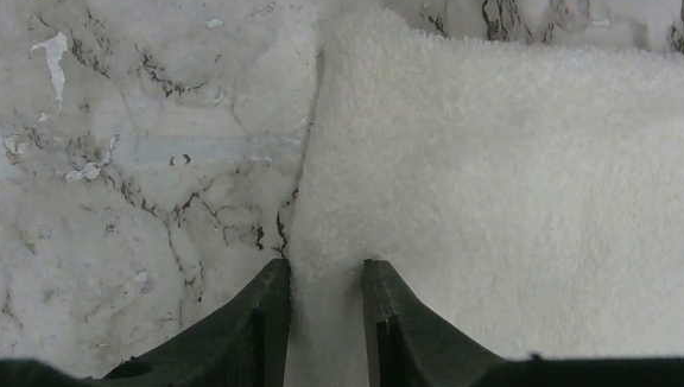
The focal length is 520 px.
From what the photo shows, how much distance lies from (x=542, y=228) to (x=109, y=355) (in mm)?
133

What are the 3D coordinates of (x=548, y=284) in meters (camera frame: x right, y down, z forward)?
(0.063, 0.028, 0.155)

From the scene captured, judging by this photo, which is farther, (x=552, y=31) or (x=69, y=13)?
(x=552, y=31)

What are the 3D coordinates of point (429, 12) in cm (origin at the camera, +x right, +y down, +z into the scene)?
(2.7, -5.6, 15.9)

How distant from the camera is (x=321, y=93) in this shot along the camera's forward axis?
15.5 centimetres

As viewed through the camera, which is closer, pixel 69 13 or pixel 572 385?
pixel 572 385

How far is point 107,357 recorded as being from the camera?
0.15m

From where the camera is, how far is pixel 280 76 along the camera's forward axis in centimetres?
15.3

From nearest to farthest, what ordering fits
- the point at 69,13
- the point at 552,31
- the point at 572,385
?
the point at 572,385 → the point at 69,13 → the point at 552,31

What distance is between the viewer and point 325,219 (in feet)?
0.49

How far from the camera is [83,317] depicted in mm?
147

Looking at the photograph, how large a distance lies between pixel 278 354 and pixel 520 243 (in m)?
0.08

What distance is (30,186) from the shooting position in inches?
5.65

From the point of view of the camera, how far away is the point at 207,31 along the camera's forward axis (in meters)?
0.15

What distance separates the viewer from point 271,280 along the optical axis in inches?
4.75

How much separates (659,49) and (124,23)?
0.17 metres

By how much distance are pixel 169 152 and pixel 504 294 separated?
0.353 ft

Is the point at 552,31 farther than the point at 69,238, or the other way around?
the point at 552,31

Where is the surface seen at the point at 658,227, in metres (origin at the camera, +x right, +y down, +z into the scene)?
(0.098, 0.010, 0.156)

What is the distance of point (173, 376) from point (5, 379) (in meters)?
0.04

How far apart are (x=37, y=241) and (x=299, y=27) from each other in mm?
96

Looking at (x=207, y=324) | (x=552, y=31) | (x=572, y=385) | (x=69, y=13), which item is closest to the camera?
(x=572, y=385)

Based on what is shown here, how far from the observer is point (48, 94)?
0.471 feet
